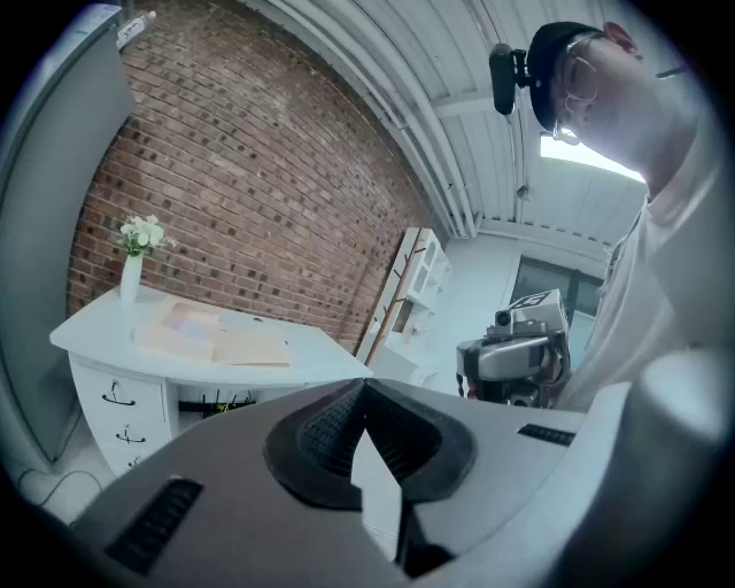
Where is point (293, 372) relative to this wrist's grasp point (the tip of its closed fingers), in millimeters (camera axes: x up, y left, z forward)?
(-239, 268, 470)

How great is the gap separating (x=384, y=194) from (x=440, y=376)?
2220 mm

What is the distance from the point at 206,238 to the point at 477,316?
2.77 metres

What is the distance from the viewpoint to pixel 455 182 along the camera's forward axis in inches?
59.70

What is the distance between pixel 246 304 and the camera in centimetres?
91.6

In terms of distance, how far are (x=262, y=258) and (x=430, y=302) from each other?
1.76m

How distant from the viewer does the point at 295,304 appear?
115.4 cm

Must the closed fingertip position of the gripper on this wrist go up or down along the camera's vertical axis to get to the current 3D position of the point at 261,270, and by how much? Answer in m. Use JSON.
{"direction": "up", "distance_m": 0.189}

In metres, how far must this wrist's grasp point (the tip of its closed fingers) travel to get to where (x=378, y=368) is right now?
1.46

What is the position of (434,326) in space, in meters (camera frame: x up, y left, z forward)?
(-0.469, -0.987, 2.298)

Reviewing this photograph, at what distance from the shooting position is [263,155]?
0.73 m

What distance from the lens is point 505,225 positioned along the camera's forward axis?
215.8 cm

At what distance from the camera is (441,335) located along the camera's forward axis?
2215 mm

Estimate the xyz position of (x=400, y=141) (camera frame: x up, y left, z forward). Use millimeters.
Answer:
(1478, -352, 1350)

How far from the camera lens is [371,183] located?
1310mm

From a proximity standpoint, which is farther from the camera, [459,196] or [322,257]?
[459,196]

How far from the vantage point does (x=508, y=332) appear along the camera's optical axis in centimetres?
17.1

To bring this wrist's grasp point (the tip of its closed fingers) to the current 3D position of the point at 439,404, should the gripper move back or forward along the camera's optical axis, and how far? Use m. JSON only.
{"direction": "back", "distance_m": 0.046}

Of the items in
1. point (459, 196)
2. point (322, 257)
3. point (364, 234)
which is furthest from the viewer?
point (459, 196)

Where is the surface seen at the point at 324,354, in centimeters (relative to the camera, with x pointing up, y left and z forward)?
(-32.0, 20.7, 86.7)

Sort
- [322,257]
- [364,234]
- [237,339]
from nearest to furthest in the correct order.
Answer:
[237,339] → [322,257] → [364,234]

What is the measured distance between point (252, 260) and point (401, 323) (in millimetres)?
1713

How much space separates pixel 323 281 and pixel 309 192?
2.060 ft

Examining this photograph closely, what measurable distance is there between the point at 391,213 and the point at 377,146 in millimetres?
618

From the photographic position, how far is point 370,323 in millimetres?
1667

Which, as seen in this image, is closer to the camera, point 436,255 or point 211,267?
point 211,267

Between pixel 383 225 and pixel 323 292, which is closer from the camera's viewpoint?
pixel 323 292
